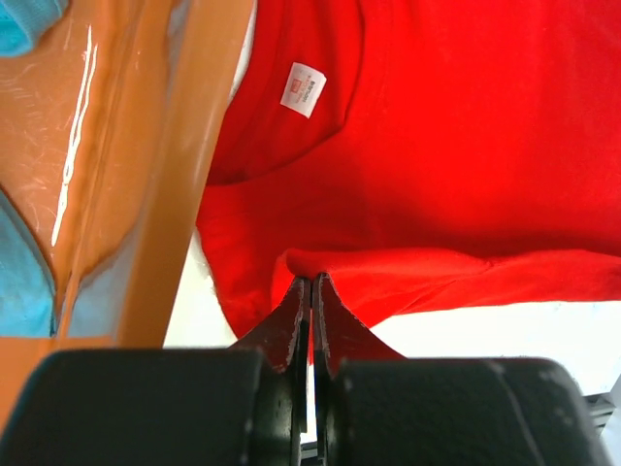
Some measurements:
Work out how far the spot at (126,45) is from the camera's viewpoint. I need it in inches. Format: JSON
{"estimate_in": 6.7}
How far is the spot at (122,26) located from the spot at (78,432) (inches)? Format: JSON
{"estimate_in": 7.3}
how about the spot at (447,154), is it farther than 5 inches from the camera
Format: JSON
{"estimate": true}
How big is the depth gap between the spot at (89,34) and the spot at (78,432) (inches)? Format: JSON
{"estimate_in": 5.2}
